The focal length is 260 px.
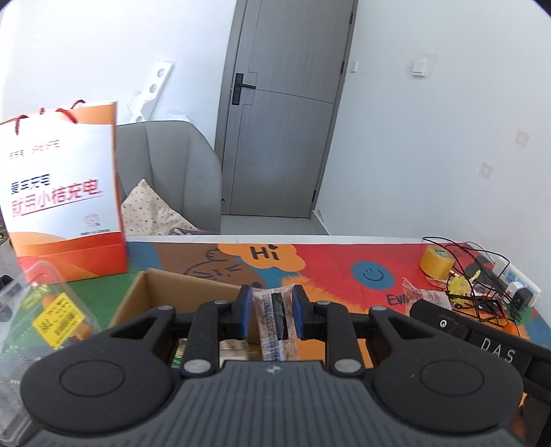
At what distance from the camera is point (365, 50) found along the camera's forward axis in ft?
4.371

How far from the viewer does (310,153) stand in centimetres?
192.9

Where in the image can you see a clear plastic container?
(45, 309)

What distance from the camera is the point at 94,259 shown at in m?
0.330

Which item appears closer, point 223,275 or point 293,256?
point 223,275

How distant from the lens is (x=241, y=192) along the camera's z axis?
198.7cm

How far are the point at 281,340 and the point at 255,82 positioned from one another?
1.800m

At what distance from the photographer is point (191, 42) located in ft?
4.289

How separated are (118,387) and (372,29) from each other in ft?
6.313

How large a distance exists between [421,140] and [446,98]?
0.250 metres

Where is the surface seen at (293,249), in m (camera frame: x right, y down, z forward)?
(0.043, 0.038, 0.514)

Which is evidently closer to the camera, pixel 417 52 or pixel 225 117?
pixel 417 52

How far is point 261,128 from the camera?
174.9 centimetres

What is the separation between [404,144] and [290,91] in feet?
3.082

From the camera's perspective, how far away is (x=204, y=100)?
1555 millimetres

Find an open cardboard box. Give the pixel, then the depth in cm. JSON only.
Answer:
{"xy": [152, 292], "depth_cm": 25.6}

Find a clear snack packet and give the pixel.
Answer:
(276, 322)

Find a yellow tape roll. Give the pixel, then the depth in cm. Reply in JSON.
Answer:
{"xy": [436, 261], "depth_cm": 48.1}

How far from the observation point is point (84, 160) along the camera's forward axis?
0.256 m

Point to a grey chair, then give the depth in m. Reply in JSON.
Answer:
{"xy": [172, 172], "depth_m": 0.825}

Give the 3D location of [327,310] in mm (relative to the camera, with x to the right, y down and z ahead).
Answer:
(23, 33, 100)

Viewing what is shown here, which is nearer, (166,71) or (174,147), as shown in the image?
(174,147)
